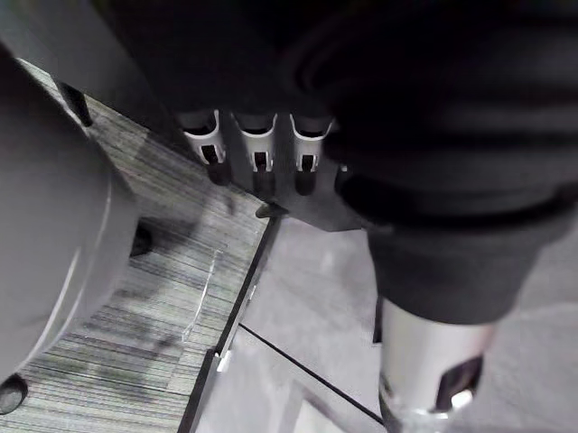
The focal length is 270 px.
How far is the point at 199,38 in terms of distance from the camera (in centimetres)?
6.5

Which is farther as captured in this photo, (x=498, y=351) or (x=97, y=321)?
(x=97, y=321)

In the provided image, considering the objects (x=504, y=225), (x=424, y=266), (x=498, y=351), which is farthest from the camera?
(x=498, y=351)

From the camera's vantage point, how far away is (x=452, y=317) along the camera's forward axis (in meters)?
0.089

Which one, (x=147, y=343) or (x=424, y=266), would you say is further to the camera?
(x=147, y=343)

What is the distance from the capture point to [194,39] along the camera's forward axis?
6.5 cm

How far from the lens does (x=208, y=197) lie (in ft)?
2.022

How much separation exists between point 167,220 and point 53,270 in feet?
1.537

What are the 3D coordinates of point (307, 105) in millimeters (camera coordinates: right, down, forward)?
(3, -37, 83)

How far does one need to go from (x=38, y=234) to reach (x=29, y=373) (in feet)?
1.824

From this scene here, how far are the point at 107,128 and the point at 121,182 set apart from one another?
426mm

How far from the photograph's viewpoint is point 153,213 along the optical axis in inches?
21.97

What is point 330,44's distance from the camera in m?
0.057

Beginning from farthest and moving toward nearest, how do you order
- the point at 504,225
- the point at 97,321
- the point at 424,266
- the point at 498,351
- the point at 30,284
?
the point at 97,321, the point at 498,351, the point at 30,284, the point at 424,266, the point at 504,225

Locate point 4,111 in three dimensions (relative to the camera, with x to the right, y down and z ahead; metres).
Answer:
(-0.108, -0.042, 0.099)

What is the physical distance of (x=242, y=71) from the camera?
7.3 centimetres

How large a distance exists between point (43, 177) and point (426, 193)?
5.79 inches

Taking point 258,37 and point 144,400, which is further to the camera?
point 144,400

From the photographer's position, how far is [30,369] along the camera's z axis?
47.0 centimetres

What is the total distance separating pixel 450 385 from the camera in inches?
4.34

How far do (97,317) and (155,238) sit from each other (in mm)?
175

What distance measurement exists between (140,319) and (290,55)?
2.050ft

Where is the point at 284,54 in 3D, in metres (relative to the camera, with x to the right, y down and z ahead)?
(-0.003, -0.041, 0.065)
